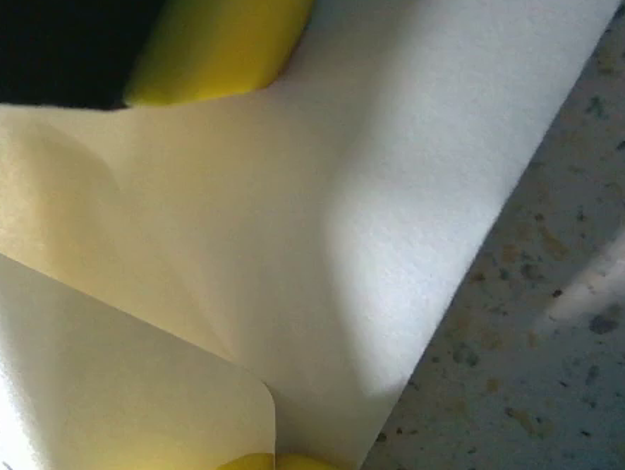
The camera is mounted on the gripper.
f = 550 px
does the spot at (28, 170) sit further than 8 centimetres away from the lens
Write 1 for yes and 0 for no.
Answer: 1
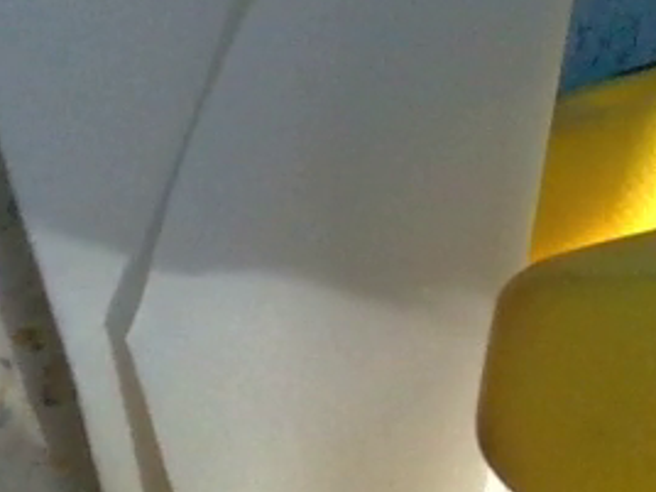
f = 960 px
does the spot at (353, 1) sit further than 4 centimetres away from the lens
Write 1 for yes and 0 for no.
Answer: 1
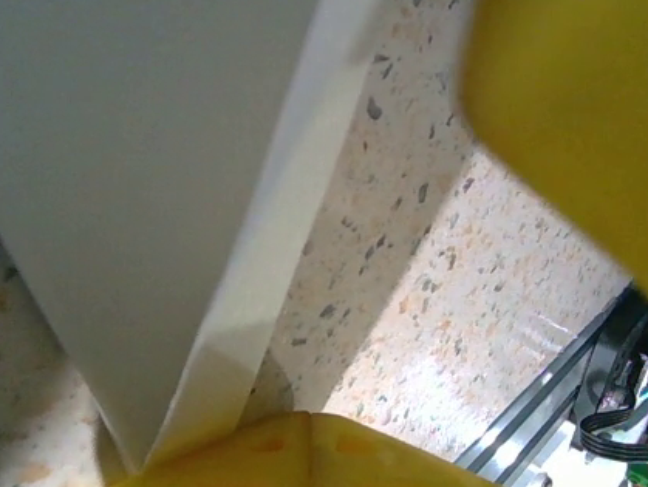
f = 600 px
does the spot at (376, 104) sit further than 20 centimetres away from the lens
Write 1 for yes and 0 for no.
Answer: 0
